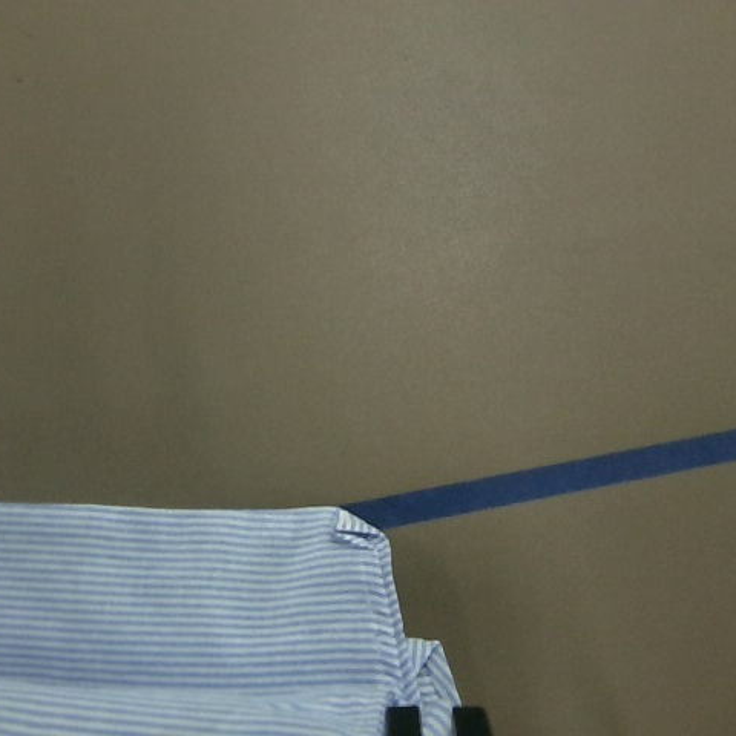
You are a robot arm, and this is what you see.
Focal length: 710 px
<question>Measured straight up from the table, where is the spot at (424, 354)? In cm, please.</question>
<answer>0.0</answer>
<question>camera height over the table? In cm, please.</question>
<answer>22.6</answer>
